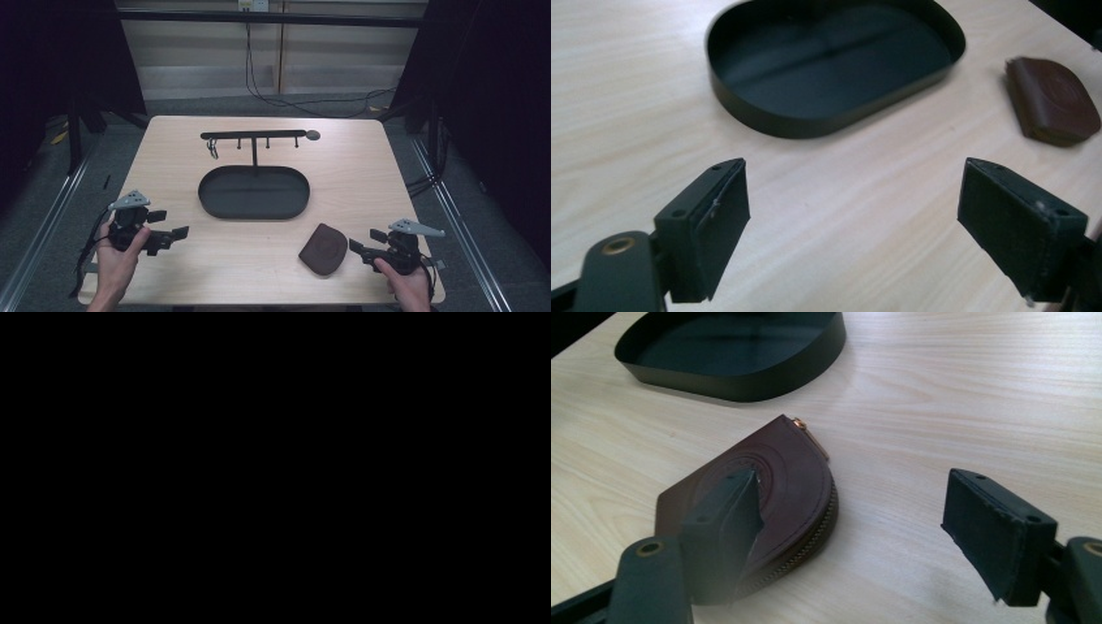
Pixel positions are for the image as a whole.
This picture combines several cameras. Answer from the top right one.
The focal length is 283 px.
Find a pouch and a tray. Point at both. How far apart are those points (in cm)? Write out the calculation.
Pouch: pixel (1051, 98), depth ≈ 29.8 cm
Tray: pixel (811, 123), depth ≈ 21.8 cm
Offset in the image plane ≈ 25.4 cm
Depth offset = 29.8 − 21.8 = 8.0 cm
Straight-line distance = √(offset in the image plane² + depth offset²) = √(25.4² + 8.0²) = 26.6 cm
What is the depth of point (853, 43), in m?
0.315
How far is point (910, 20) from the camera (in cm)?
36.8
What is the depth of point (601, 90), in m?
0.218
